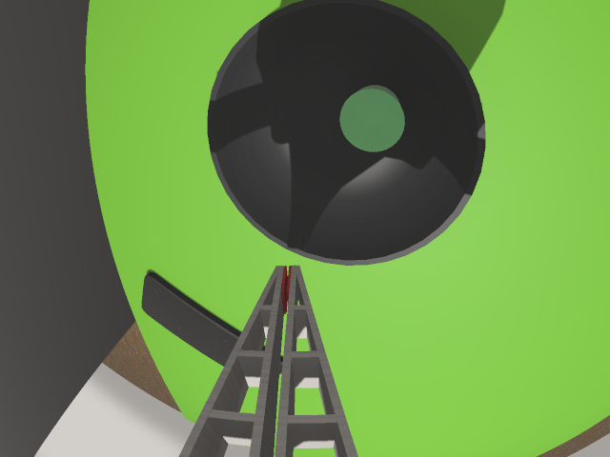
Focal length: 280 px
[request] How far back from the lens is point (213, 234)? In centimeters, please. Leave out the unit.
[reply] 18.8
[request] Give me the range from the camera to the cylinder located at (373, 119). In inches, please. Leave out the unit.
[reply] 3.5
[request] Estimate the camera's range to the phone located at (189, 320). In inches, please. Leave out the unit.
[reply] 9.7
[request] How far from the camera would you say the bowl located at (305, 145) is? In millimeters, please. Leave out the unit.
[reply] 134
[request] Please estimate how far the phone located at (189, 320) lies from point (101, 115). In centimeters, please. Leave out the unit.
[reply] 19.5
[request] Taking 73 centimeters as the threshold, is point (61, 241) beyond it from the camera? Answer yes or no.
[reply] No
